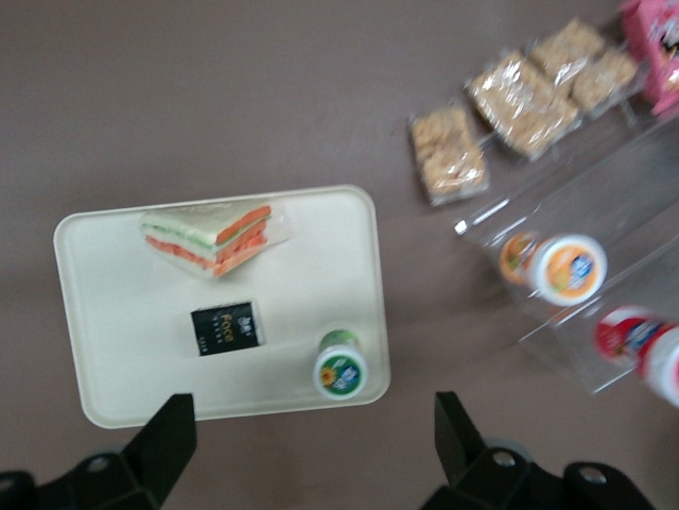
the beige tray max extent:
39.0 cm.
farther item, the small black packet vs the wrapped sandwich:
The small black packet.
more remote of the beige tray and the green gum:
The beige tray.
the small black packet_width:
7.1 cm.
